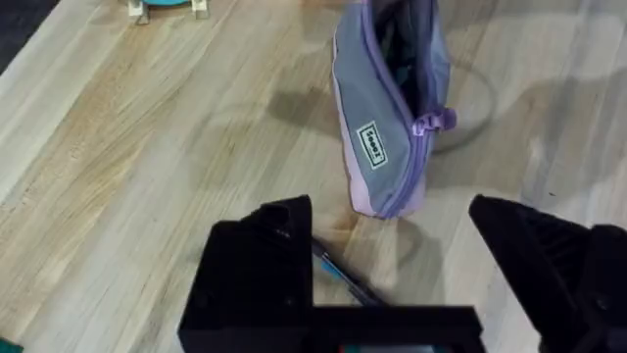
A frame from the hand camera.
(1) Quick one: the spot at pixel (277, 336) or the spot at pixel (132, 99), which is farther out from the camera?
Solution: The spot at pixel (132, 99)
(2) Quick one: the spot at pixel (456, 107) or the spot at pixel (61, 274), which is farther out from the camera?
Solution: The spot at pixel (456, 107)
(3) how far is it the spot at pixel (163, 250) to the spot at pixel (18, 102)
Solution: Approximately 22.5cm
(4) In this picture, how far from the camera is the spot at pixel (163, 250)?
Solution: Approximately 34.0cm
